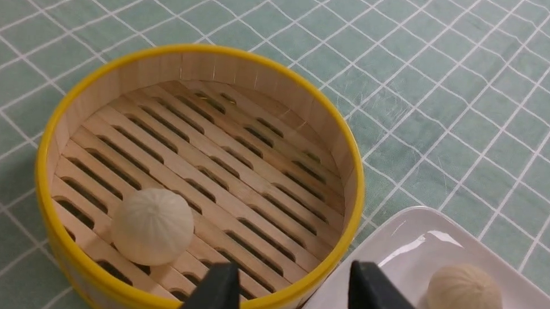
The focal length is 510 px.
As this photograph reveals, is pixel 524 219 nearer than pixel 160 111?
No

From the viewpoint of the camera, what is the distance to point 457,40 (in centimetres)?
59.3

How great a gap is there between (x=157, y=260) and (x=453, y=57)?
0.41 meters

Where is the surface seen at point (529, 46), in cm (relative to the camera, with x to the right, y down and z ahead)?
(30.0, -12.8, 61.3)

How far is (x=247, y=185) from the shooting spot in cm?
39.3

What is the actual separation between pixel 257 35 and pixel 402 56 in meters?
0.16

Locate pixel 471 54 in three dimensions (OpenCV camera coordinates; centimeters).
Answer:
(22.1, -11.2, 58.1)

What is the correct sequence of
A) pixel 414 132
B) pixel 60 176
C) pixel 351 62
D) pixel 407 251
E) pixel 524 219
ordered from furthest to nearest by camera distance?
pixel 351 62, pixel 414 132, pixel 524 219, pixel 407 251, pixel 60 176

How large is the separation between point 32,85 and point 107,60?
0.07 metres

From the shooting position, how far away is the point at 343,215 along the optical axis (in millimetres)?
393

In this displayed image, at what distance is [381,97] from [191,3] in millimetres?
220

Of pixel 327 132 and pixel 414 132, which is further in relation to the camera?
pixel 414 132

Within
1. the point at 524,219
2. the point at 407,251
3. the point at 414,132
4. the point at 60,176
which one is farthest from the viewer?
the point at 414,132

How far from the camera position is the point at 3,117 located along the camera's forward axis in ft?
1.36

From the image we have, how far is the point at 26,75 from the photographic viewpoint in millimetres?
445

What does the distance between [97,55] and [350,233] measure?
288 millimetres

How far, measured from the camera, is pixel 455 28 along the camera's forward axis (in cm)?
60.5

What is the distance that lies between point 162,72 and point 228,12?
0.15 m

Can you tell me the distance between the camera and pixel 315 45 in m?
0.54

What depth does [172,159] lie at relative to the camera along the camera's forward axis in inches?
15.49

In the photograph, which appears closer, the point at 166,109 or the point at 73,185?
the point at 73,185

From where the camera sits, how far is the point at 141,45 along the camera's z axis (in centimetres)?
49.1

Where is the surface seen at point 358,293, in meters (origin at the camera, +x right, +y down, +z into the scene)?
(0.016, 0.028, 0.101)
